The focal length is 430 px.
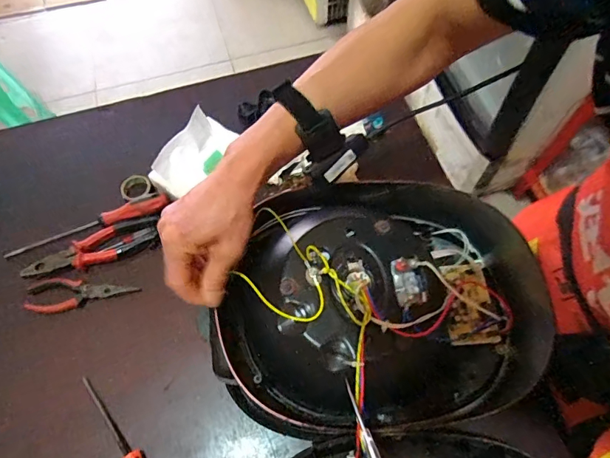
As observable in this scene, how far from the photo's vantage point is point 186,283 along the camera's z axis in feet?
1.326

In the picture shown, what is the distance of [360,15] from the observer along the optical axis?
1.765m

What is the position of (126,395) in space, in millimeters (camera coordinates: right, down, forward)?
(-240, 224, 571)

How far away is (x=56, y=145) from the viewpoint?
76.4 cm

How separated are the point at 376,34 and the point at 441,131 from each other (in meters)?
1.200

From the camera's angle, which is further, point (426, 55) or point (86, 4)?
point (86, 4)

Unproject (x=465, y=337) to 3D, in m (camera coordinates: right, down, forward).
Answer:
(0.185, 0.126, 0.490)

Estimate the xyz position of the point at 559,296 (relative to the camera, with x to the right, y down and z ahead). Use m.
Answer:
(0.260, 0.069, 0.435)

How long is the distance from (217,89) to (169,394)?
0.547 metres

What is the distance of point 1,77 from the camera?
144.5 cm

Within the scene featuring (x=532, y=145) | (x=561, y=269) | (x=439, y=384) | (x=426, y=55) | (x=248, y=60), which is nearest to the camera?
(x=426, y=55)

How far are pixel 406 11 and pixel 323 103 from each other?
0.341 ft

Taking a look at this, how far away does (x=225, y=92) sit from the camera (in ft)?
2.685

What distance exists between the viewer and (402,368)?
53.1 cm

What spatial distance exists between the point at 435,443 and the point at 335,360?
0.178 metres

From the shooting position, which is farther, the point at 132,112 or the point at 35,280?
the point at 132,112

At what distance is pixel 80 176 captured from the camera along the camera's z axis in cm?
78.8

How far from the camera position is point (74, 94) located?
1.730m

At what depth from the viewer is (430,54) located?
382 mm

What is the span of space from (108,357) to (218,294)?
1.011 ft

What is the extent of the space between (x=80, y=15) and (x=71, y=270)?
188.8cm

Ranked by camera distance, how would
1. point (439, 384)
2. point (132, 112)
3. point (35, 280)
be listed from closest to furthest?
point (439, 384), point (35, 280), point (132, 112)
